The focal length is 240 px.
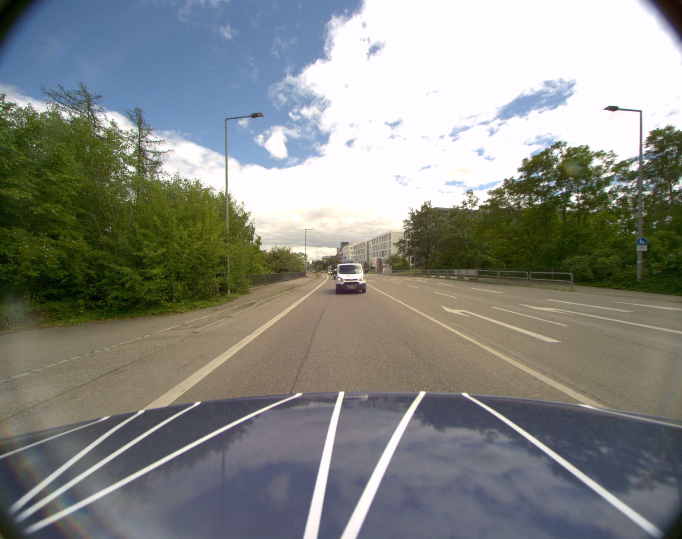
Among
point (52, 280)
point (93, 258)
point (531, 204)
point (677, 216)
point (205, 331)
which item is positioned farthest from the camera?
point (531, 204)

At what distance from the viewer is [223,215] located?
15.4 metres

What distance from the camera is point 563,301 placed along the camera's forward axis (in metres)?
10.9

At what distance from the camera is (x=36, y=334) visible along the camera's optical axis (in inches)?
301

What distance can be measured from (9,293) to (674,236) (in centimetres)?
3160

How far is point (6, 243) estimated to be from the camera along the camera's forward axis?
8.33 meters

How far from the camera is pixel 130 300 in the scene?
31.8 feet

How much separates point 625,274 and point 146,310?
983 inches

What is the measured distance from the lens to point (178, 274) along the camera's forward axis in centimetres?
1107

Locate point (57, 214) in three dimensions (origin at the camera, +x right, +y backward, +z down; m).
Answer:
(-10.42, -8.76, -2.11)

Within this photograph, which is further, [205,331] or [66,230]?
[66,230]

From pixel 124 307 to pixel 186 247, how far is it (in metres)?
3.41

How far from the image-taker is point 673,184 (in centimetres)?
1923

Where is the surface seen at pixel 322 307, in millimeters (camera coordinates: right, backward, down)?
(-883, -10757, 1594)

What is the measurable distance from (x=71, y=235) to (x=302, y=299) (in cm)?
1003

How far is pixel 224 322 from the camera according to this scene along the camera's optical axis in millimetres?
8046

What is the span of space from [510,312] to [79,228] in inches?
752

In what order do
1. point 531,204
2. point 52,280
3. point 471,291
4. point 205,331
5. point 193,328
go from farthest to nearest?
point 531,204, point 471,291, point 52,280, point 193,328, point 205,331

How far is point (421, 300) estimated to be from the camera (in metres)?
12.0

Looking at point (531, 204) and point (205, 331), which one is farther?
point (531, 204)

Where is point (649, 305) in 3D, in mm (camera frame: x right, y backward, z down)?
(11810, -9214, 1297)

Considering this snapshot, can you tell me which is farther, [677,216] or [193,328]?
[677,216]

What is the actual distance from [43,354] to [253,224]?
13292 mm
